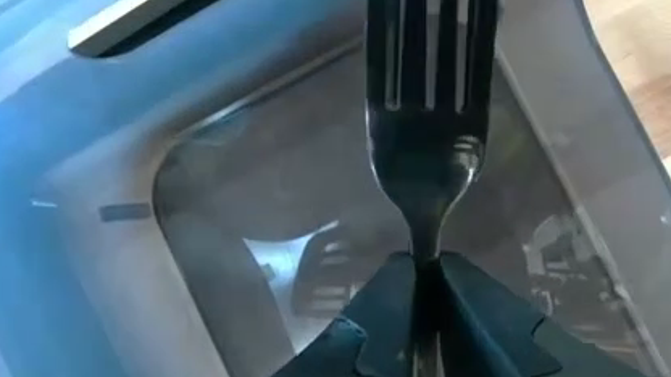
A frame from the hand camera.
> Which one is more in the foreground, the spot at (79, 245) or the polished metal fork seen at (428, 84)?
Out of the spot at (79, 245) and the polished metal fork seen at (428, 84), closest to the camera is the polished metal fork seen at (428, 84).
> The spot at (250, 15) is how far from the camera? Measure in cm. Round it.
The photo places the spot at (250, 15) at a depth of 16 cm.
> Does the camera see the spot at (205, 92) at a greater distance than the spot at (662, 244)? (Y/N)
Y
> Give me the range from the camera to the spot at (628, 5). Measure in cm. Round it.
The spot at (628, 5) has a depth from the camera of 15 cm.
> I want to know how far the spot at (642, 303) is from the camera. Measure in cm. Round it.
The distance from the camera to the spot at (642, 303) is 15 cm.
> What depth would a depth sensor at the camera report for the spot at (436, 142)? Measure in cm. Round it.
Along the camera's viewing axis, the spot at (436, 142) is 10 cm out.
